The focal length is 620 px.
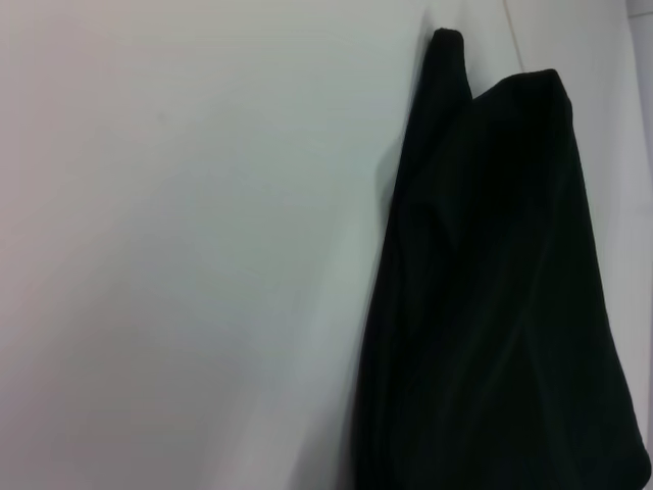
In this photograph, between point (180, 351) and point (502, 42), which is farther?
point (502, 42)

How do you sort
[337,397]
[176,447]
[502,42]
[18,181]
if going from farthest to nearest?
[502,42] → [337,397] → [176,447] → [18,181]

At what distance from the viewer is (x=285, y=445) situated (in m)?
0.165

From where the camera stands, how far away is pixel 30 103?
0.106 meters

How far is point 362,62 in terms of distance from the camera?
21.2cm

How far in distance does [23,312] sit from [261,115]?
8.0 cm

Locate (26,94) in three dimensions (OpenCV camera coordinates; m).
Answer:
(-0.049, -0.026, 0.105)

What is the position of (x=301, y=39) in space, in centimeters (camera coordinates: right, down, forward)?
(-0.5, -6.0, 17.9)

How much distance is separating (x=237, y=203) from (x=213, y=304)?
26 millimetres

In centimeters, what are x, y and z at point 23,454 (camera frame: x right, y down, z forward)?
(-4.9, 3.5, 10.5)

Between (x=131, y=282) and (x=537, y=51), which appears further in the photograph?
(x=537, y=51)

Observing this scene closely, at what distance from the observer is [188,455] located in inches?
5.32

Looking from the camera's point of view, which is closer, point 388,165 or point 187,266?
point 187,266

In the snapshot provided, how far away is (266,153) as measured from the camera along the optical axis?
0.163 metres

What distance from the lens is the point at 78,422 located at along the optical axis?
0.371ft

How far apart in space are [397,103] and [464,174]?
0.156 ft

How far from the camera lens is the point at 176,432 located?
0.132 m

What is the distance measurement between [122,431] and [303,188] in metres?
0.084

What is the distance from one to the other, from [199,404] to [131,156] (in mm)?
56

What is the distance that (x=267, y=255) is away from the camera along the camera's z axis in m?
0.162

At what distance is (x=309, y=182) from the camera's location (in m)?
0.180

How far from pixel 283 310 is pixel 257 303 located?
11 millimetres

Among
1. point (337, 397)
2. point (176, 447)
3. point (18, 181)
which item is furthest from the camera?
point (337, 397)
